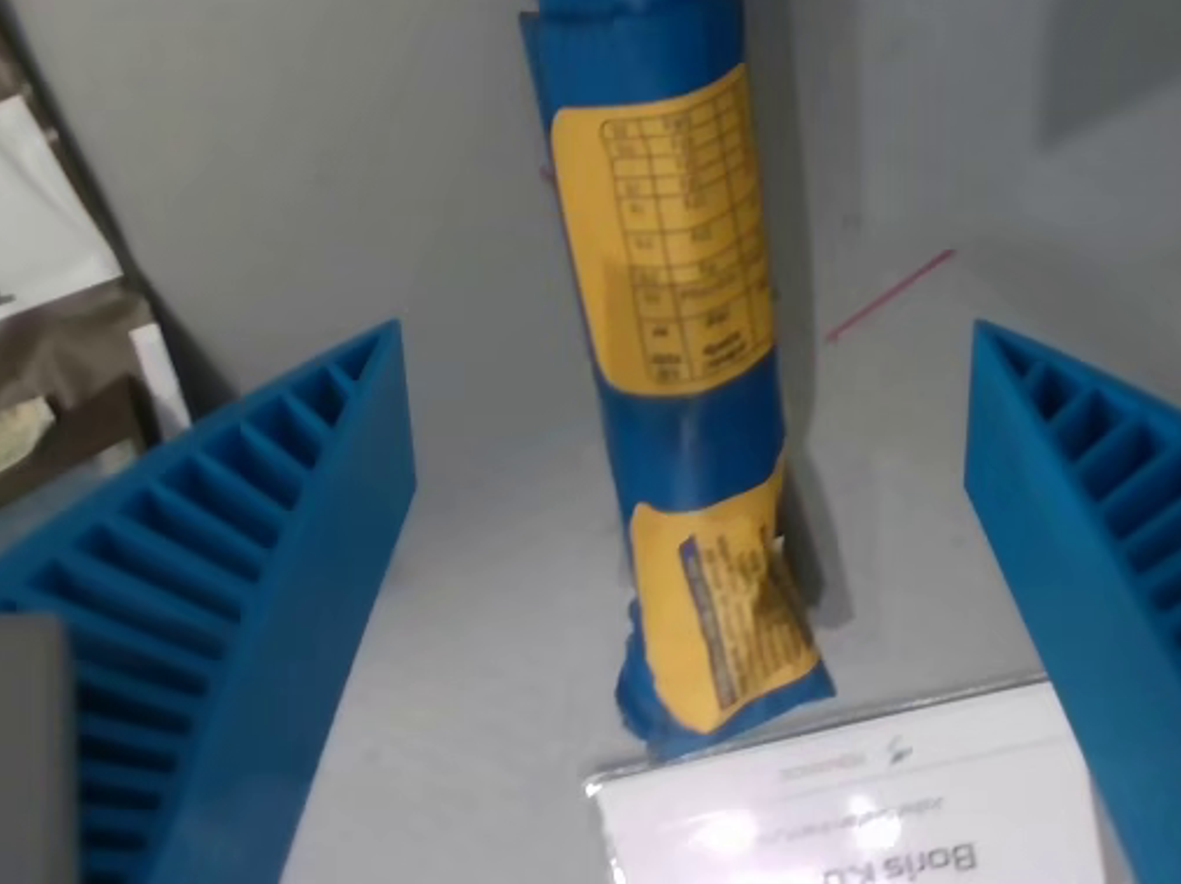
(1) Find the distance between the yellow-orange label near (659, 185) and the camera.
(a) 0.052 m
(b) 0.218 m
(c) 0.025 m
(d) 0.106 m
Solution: (b) 0.218 m
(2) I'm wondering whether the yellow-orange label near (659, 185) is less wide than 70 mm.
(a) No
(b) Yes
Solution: (b) Yes
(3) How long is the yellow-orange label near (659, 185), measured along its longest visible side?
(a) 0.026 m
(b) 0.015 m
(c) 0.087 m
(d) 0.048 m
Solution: (d) 0.048 m
